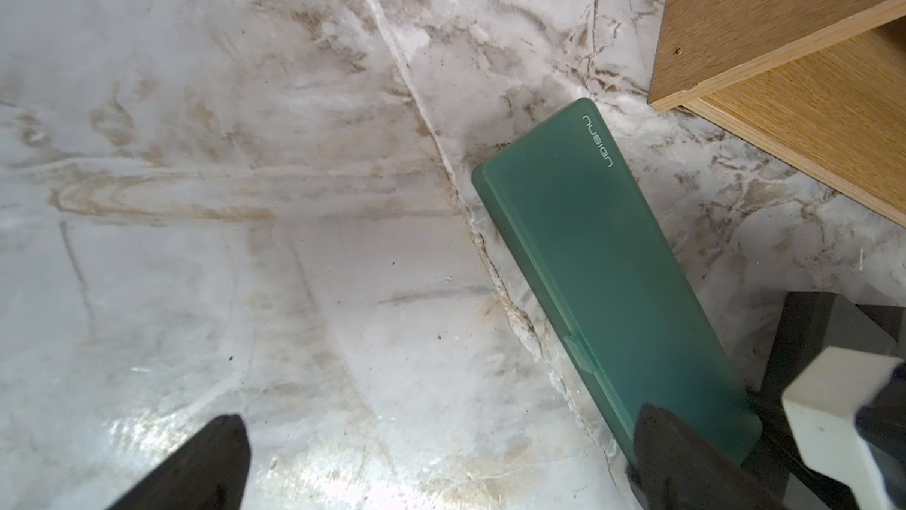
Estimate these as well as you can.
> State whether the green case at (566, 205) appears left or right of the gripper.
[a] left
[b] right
[b] right
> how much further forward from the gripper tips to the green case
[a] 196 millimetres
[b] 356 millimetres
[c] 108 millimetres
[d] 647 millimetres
[c] 108 millimetres
